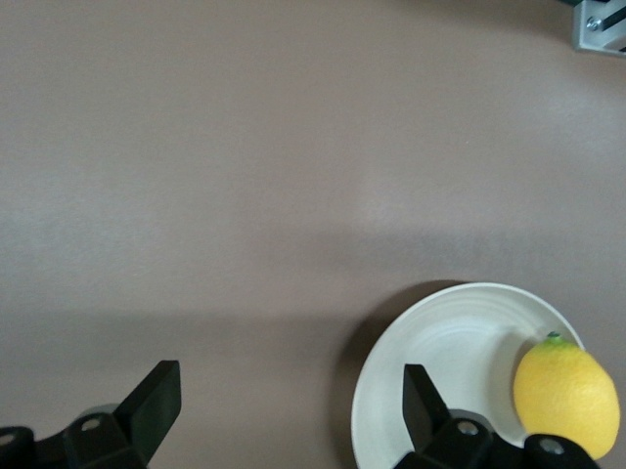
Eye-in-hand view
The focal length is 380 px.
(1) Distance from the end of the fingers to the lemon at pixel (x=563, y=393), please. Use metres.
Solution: 0.207 m.
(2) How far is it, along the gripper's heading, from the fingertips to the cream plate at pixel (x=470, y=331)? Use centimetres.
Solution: 13.6 cm.
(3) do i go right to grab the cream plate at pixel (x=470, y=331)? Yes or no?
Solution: Yes.
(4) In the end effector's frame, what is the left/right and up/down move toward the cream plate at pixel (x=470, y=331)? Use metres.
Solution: Right 0.134 m, down 0.024 m.
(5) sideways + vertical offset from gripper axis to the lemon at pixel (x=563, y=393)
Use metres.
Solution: Right 0.180 m, down 0.052 m.
